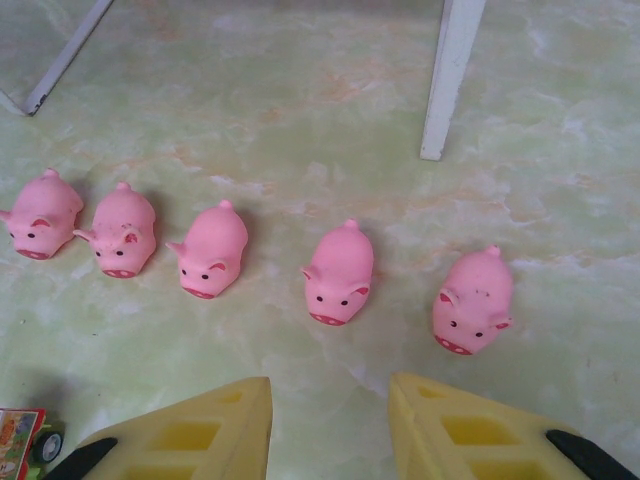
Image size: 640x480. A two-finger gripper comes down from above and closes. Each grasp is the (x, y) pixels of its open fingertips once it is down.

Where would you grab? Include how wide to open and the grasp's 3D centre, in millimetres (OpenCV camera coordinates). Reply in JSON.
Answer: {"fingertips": [[294, 261], [393, 296]], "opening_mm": 53, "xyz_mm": [10, 19, 197]}

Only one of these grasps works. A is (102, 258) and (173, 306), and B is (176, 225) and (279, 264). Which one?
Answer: B

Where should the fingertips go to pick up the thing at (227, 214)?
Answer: [[182, 235], [261, 277]]

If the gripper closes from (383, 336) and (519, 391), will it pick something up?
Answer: No

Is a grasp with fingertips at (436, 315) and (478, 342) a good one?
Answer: No

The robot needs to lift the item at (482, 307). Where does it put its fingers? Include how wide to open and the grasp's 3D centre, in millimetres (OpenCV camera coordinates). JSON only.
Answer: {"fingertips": [[412, 285], [525, 319]], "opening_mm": 54, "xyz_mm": [70, 30, 187]}

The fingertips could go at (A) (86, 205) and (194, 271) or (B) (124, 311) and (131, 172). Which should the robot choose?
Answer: B

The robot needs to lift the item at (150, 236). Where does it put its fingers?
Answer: [[112, 292], [143, 184]]

